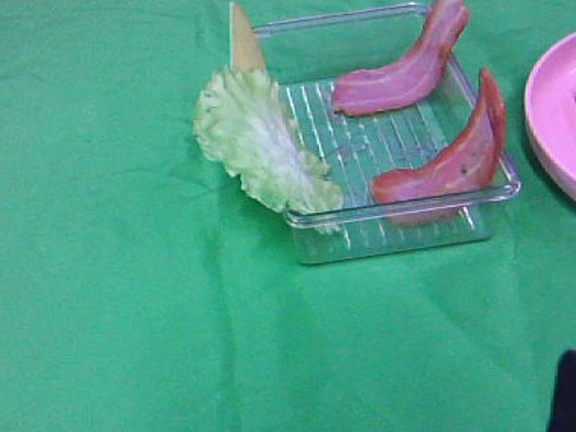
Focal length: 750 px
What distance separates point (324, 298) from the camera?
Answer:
43.7cm or so.
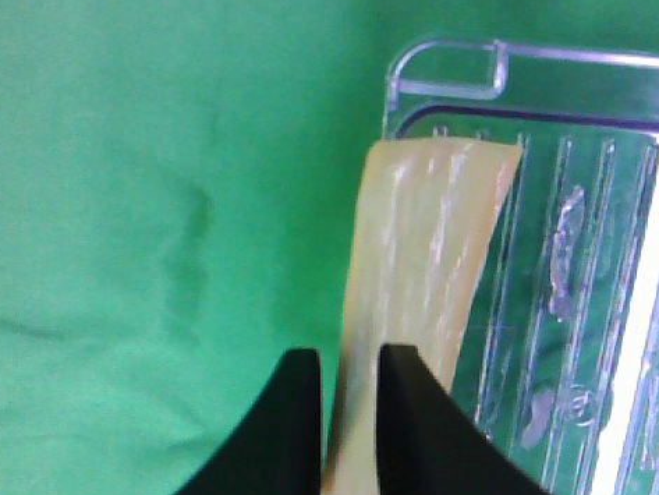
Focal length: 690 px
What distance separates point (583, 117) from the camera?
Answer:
17.5cm or so.
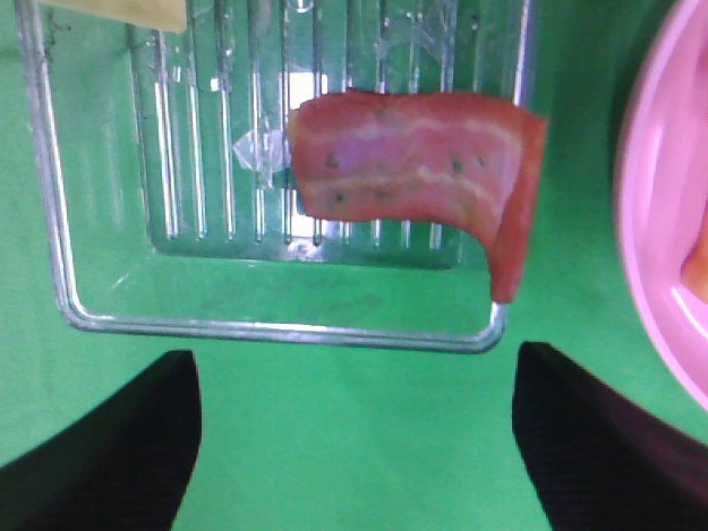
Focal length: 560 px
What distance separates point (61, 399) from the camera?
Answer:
24.1cm or so.
